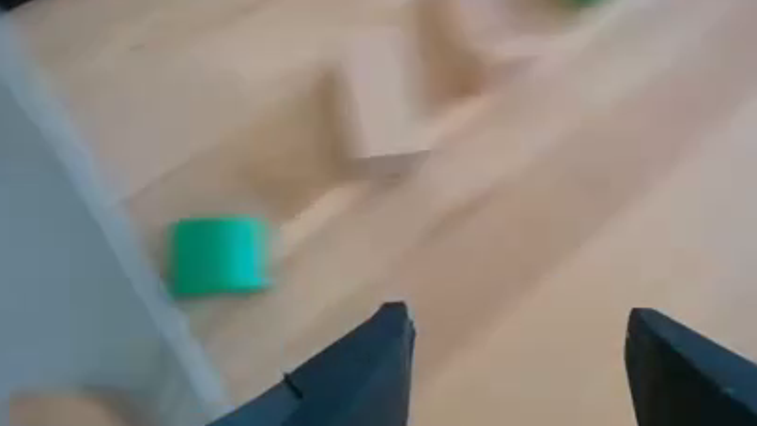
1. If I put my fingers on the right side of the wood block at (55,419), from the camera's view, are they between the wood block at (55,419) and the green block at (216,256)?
yes
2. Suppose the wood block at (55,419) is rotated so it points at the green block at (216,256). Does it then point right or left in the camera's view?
right
